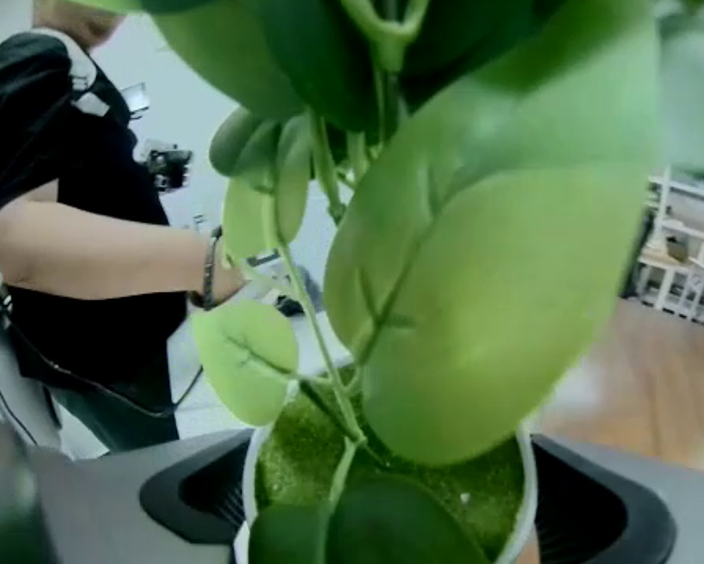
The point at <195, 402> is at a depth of 0.26 meters.
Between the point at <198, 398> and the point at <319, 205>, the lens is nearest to the point at <198, 398>.
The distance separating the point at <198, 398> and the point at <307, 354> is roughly 0.16 meters.
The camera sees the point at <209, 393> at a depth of 0.28 meters.
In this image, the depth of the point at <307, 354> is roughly 0.34 meters.
